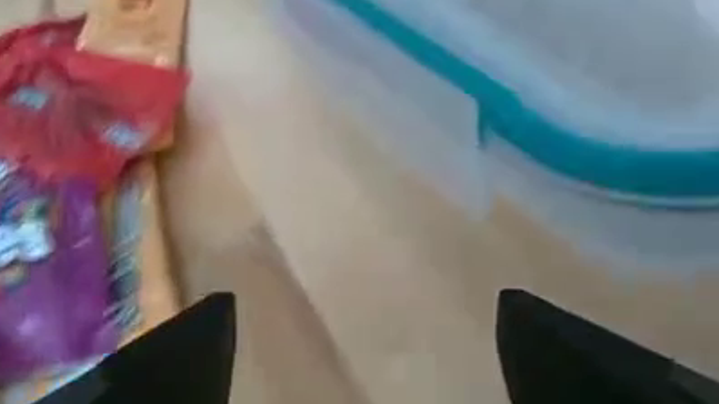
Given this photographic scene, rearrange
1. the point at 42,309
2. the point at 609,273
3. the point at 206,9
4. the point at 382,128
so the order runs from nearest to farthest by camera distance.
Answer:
the point at 609,273 < the point at 42,309 < the point at 382,128 < the point at 206,9

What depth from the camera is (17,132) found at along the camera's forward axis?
20.8 cm

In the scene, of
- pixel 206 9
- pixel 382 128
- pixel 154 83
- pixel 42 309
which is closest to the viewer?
pixel 42 309

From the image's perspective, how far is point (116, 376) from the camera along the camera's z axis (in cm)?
6.9

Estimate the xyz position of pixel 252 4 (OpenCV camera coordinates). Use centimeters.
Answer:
(-4.6, -8.4, 24.7)

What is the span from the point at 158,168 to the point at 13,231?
5.5 centimetres

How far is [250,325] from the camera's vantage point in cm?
14.5

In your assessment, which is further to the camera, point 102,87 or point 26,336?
point 102,87

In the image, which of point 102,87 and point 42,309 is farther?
point 102,87

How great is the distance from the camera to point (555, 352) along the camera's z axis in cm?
8.7

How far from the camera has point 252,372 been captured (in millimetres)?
137

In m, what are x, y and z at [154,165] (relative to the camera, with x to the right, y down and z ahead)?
(-0.070, -0.013, 0.196)

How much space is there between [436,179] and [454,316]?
0.04 m

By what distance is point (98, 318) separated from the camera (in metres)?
0.15

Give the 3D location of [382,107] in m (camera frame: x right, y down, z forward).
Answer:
(0.006, -0.029, 0.181)

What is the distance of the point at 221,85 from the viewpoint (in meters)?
0.22

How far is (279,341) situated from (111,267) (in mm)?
56

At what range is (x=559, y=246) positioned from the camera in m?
0.13

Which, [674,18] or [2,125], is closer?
[674,18]

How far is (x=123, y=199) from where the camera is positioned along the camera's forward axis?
18.1 cm

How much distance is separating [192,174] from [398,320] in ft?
0.30

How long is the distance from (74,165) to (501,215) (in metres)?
0.14

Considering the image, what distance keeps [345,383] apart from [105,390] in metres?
0.07
